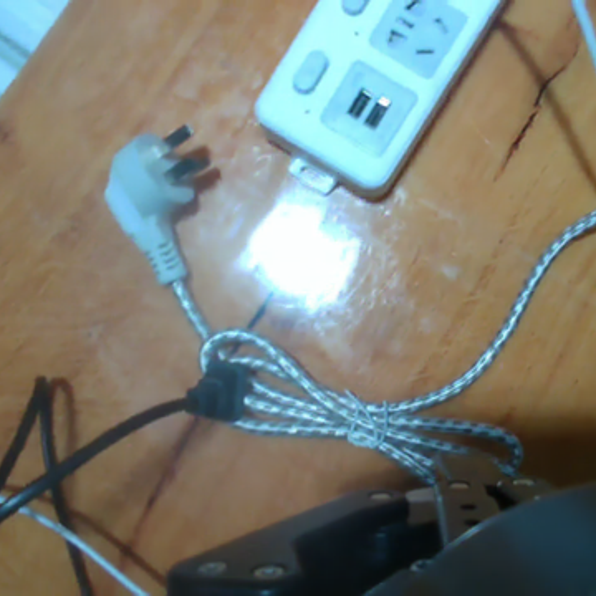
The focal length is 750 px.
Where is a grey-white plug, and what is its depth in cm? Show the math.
Pixel: (151, 174)
Opposite edges: (106, 191), (181, 206)
Size in the image = √((181 − 106)² + (206 − 191)²) = 76 px
Actual size ≈ 3.5 cm
Depth = focal length × actual size ÷ size in the image = 750 × 3.5 ÷ 76 = 34.5 cm
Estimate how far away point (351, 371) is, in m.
0.364
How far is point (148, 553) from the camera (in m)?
0.363
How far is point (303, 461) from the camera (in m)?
0.363
